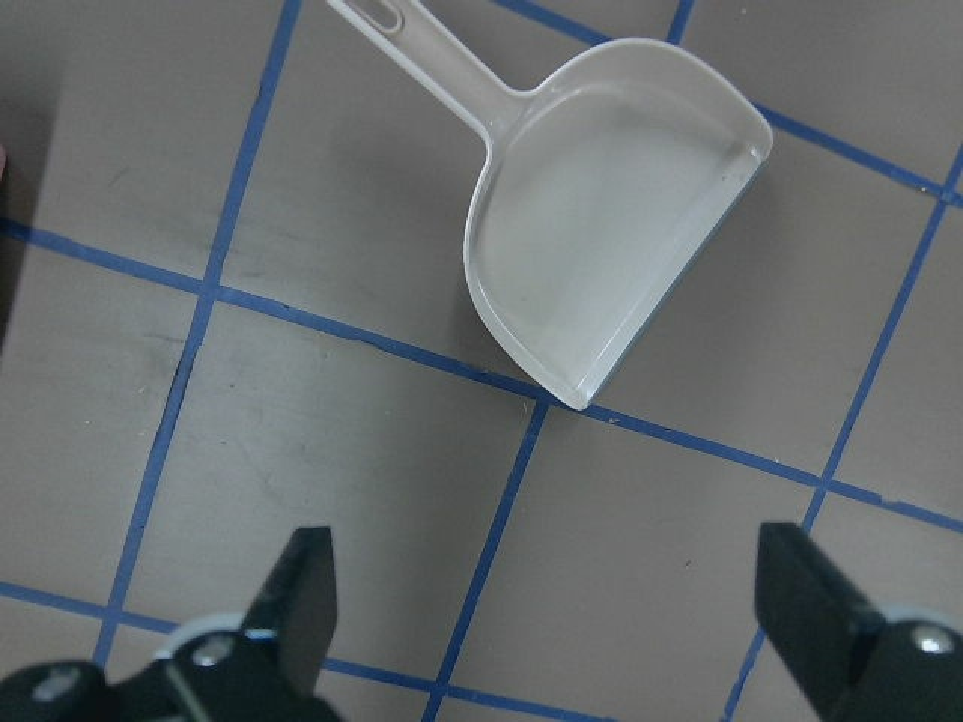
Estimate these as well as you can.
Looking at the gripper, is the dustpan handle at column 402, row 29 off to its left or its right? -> Left.
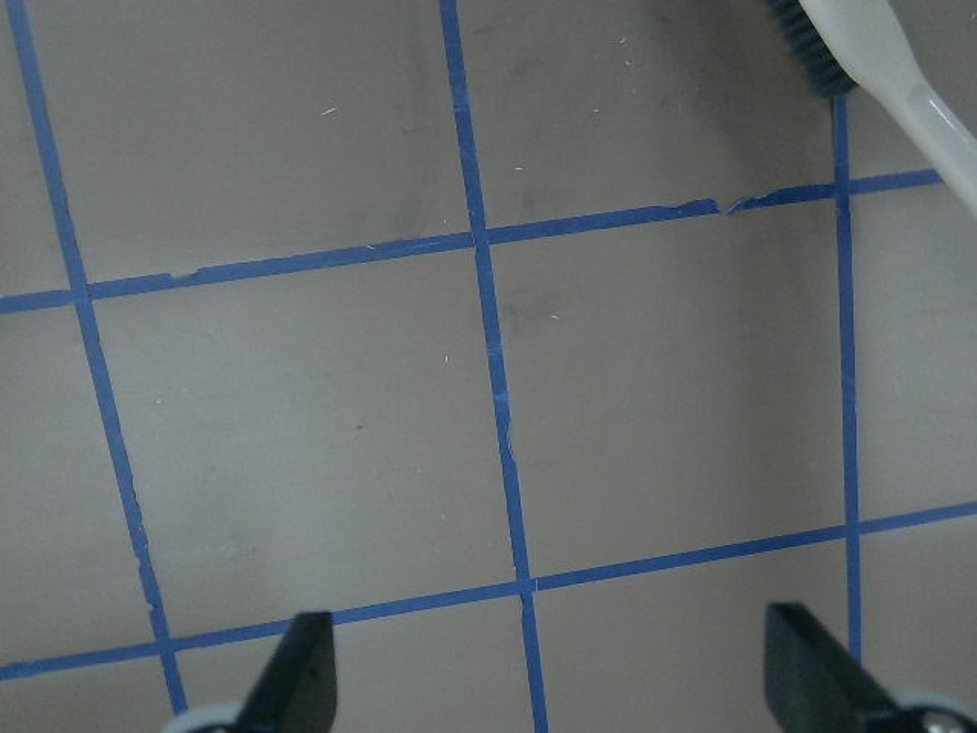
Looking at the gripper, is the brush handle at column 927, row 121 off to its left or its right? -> Right.
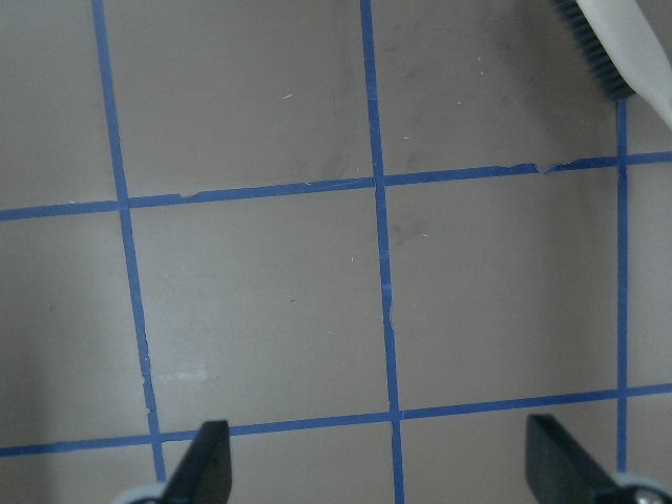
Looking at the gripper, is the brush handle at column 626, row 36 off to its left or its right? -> Right.
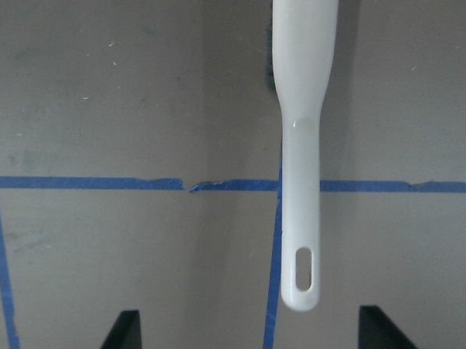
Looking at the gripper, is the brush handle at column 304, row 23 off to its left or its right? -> Right.
